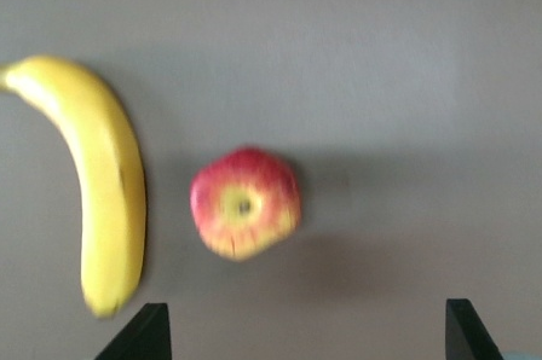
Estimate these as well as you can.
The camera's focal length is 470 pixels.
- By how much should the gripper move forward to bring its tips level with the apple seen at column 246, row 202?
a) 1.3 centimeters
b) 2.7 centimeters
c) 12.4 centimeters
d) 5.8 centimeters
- c)
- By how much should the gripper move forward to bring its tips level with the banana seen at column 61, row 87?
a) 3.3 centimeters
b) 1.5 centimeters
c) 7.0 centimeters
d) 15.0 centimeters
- d)
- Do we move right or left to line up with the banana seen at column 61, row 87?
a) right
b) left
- b)
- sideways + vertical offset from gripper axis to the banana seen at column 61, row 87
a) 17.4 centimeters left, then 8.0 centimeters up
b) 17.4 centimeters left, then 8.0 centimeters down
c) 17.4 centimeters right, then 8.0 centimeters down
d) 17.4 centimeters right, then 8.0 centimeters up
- a)
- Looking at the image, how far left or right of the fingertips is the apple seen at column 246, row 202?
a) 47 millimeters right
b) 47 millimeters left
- b)
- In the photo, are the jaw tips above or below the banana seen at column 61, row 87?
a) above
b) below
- b)
